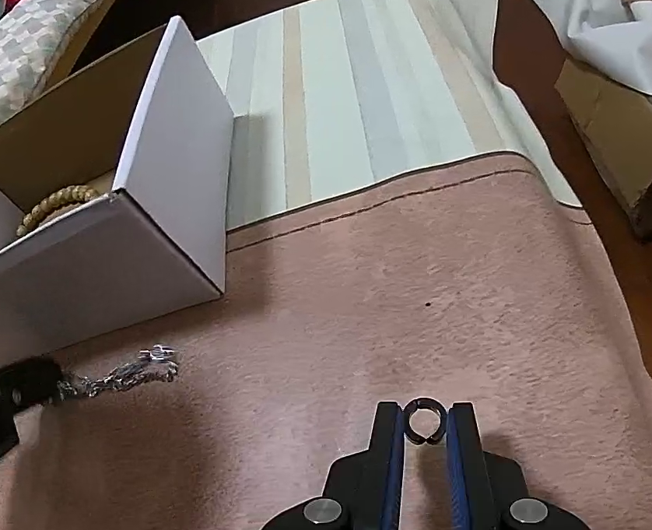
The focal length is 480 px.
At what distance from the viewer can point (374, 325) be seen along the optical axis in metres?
0.163

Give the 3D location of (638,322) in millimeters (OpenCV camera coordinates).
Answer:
(399, 72, 522)

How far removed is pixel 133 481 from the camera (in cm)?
16.2

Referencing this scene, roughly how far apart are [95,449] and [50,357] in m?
0.063

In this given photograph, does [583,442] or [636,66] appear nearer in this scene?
[583,442]

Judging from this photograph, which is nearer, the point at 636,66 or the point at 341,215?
the point at 341,215

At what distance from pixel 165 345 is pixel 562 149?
723 millimetres

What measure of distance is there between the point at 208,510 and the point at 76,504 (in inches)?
2.80

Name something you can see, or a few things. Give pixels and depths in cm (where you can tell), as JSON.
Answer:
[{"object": "box", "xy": [62, 279], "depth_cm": 16.7}, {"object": "small dark ring", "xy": [425, 418]}]

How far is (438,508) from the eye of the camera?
0.125 m

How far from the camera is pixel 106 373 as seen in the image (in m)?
0.194

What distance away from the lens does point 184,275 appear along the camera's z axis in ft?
0.576

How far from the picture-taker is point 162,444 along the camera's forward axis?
0.167m

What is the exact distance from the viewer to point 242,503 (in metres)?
0.145

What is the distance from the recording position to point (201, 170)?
0.648 ft

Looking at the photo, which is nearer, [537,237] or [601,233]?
[537,237]

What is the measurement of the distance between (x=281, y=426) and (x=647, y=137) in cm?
54.3

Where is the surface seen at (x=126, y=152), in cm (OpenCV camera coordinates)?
(-6.6, -3.6, 14.5)
